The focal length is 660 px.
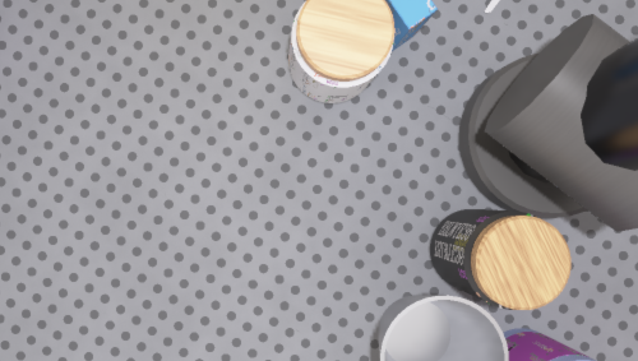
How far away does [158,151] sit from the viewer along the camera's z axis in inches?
21.84

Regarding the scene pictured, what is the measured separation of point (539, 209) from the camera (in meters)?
0.542

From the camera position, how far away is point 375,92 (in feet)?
1.871

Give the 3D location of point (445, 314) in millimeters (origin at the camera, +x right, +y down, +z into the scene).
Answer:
(105, 112, 563)

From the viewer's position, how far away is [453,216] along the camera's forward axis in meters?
0.550

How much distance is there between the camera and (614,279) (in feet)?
1.909

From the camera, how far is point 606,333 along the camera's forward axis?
580 mm

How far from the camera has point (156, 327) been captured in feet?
1.806

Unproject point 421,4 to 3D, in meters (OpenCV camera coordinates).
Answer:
(0.073, -0.127, 0.491)

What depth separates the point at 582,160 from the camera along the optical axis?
0.438 metres

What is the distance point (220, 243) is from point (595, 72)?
30.8 centimetres
